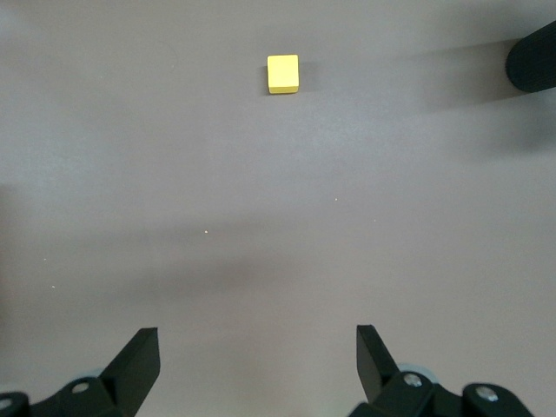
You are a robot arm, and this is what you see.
How far should the jaws open to grab the block? I need it in centimeters. Number only.
Answer:
5.2
Checking: how far is the block from my camera right now? I need it in centimeters. Number only.
Answer:
54.2
